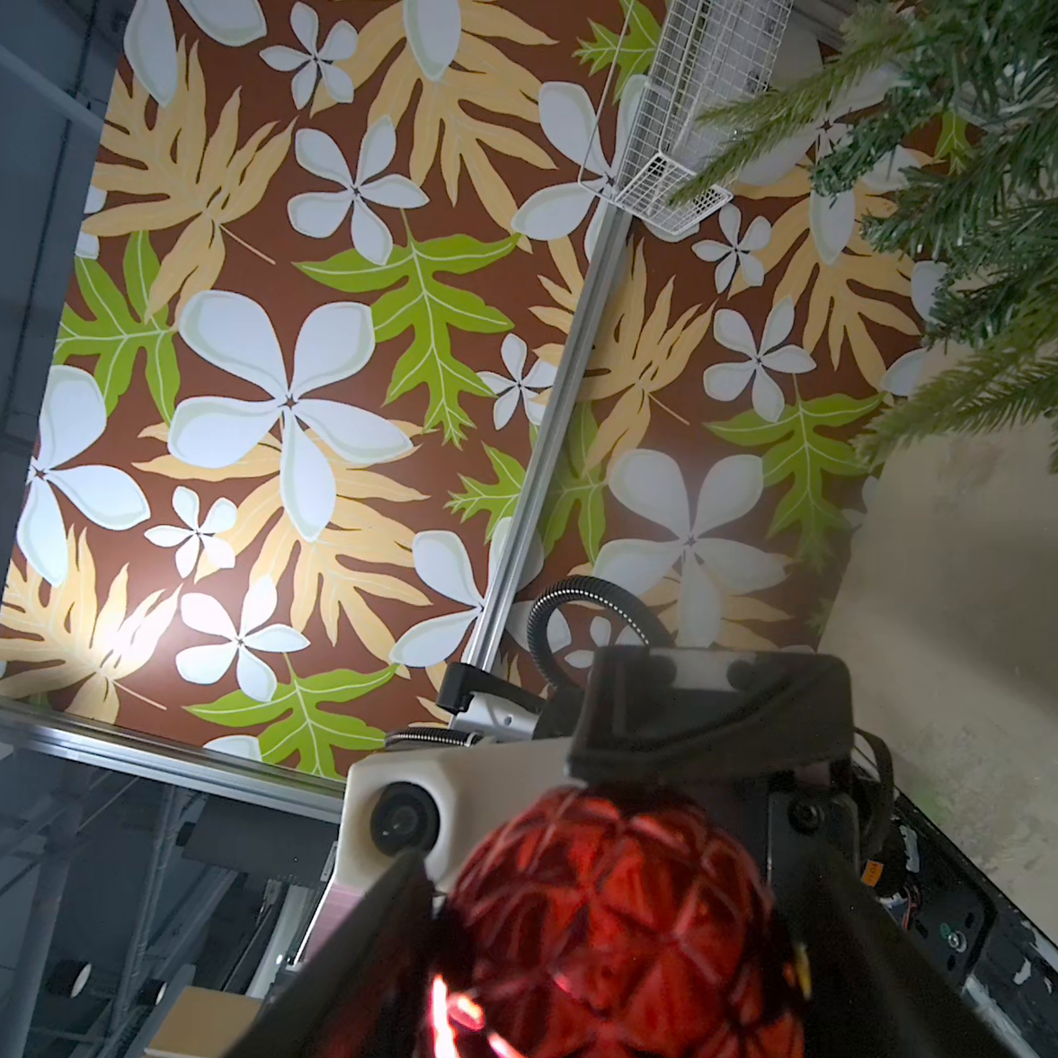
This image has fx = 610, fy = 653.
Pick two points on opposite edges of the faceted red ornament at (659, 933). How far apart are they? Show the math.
Actual span ≈ 4.6 cm
Edges: (442, 933), (786, 933)
Span in pixels = 786 - 442 = 344 px
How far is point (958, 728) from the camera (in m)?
0.53
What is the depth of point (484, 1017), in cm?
7.2
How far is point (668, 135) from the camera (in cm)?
68.8
